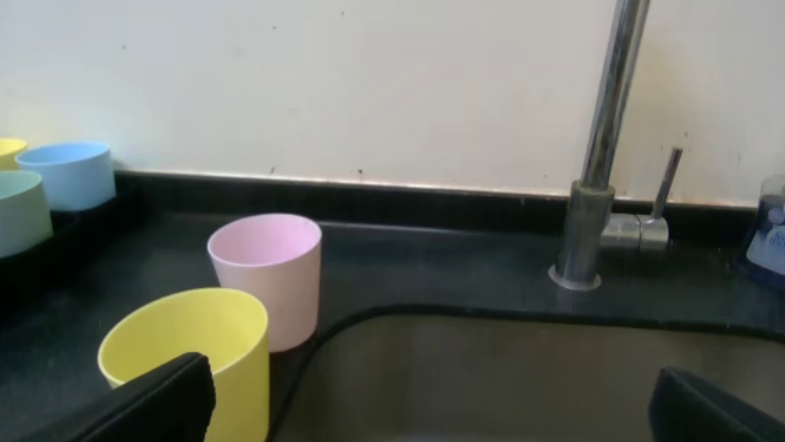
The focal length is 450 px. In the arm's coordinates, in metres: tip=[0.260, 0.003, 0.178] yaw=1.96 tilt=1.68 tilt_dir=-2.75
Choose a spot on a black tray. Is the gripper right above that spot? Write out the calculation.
Black tray: pixel (33, 270)
Where the gripper would land: below the image
Offset right in the image ≈ -0.342 m
Offset up in the image ≈ 0.209 m
Image right, in the arm's axes = (cos(yaw), sin(yaw)) = (cos(1.96), sin(1.96)) = (-0.379, 0.925)
Image up, in the arm's axes = (-sin(yaw), cos(yaw)) = (-0.925, -0.379)
Move = offset right * image right + offset up * image up = -0.342 * (-0.379, 0.925) + 0.209 * (-0.925, -0.379) = (-0.064, -0.396) m
Target = tip + move = (0.260, 0.003) + (-0.064, -0.396) = (0.196, -0.393) m
Distance to move = sqrt((-0.064)^2 + (-0.396)^2) = 0.401 m
Lined up (within 0.02 m)? 0.401 >= 0.02, so no
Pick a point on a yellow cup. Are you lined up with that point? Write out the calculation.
Yellow cup: pixel (206, 320)
Where the gripper would land: below the image
Offset right in the image ≈ -0.137 m
Offset up in the image ≈ 0.116 m
Image right, in the arm's axes = (cos(yaw), sin(yaw)) = (cos(1.96), sin(1.96)) = (-0.379, 0.925)
Image up, in the arm's axes = (-sin(yaw), cos(yaw)) = (-0.925, -0.379)
Move = offset right * image right + offset up * image up = -0.137 * (-0.379, 0.925) + 0.116 * (-0.925, -0.379) = (-0.055, -0.171) m
Target = tip + move = (0.260, 0.003) + (-0.055, -0.171) = (0.205, -0.168) m
Distance to move = sqrt((-0.055)^2 + (-0.171)^2) = 0.180 m
Lined up (within 0.02 m)? 0.180 >= 0.02, so no
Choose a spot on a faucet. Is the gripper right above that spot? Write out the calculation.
Faucet: pixel (597, 229)
Where the gripper would land: below the image
Offset right in the image ≈ 0.115 m
Offset up in the image ≈ 0.270 m
Image right, in the arm's axes = (cos(yaw), sin(yaw)) = (cos(1.96), sin(1.96)) = (-0.379, 0.925)
Image up, in the arm's axes = (-sin(yaw), cos(yaw)) = (-0.925, -0.379)
Move = offset right * image right + offset up * image up = 0.115 * (-0.379, 0.925) + 0.270 * (-0.925, -0.379) = (-0.293, 0.004) m
Target = tip + move = (0.260, 0.003) + (-0.293, 0.004) = (-0.033, 0.007) m
Distance to move = sqrt((-0.293)^2 + 0.004^2) = 0.293 m
Lined up (within 0.02 m)? 0.293 >= 0.02, so no
